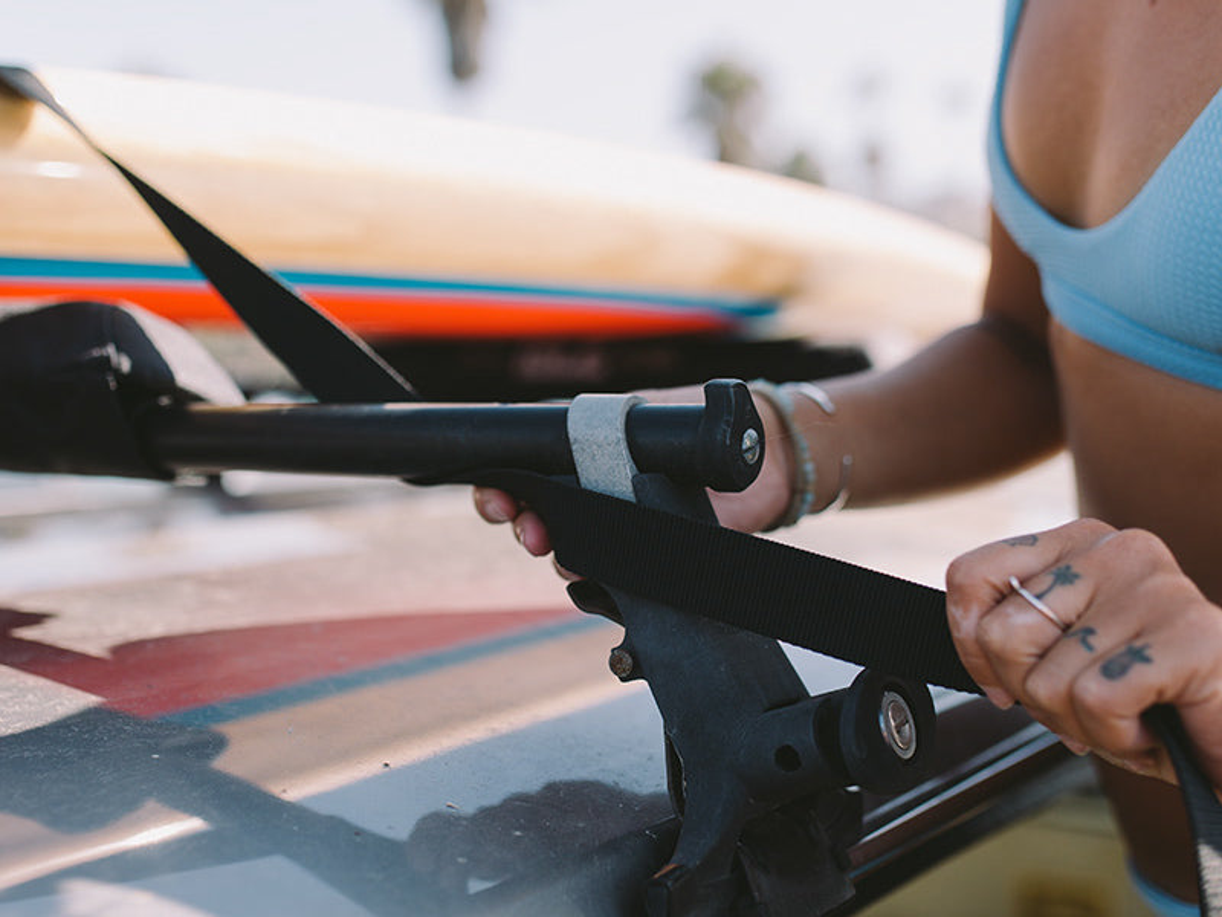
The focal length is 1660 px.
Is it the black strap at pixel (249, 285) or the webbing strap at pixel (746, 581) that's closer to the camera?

webbing strap

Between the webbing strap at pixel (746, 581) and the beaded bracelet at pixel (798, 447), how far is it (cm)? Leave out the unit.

19.1

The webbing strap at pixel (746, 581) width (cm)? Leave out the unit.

2.7

